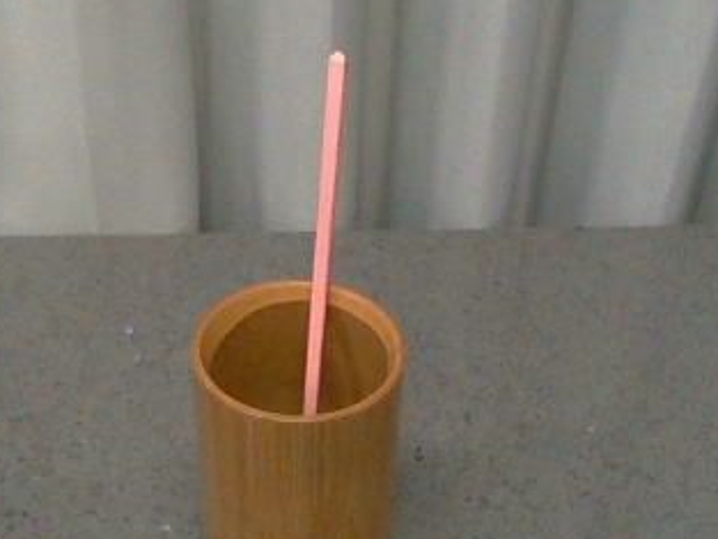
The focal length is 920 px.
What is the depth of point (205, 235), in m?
0.64
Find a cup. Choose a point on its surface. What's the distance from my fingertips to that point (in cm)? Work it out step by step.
Where the fingertips would meet: pixel (333, 418), depth ~ 10.0 cm
Cup: pixel (299, 487), depth ~ 32.5 cm
Forward = object depth - fingertip depth = 32.5 - 10.0 = 22.5 cm
Right of the fingertips ~ 0.5 cm
Down from the fingertips ~ 7.5 cm
Straight-line distance = sqrt(forward**2 + right**2 + down**2) = sqrt(22.5**2 + 0.5**2 + 7.5**2) = 23.7 cm
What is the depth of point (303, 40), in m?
0.59
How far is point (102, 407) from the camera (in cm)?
49.5
